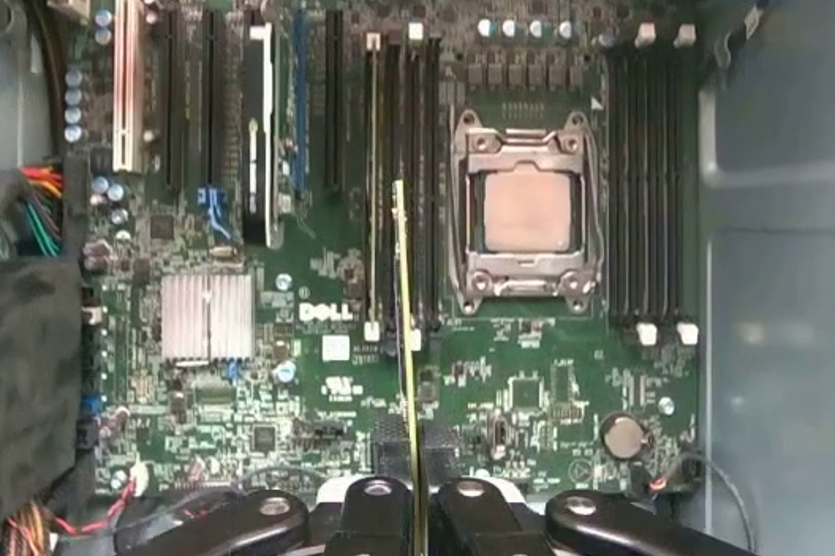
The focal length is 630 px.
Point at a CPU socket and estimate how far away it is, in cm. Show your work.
Location: (527, 234)
Opposite edges: (525, 130), (525, 296)
Size in pixels = 296 - 130 = 166 px
Real size ≈ 8.3 cm
Depth = focal length × real size / size in pixels = 630 × 8.3 / 166 = 31.5 cm
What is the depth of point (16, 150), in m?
0.282
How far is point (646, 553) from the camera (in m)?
0.097
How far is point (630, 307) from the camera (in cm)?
31.5
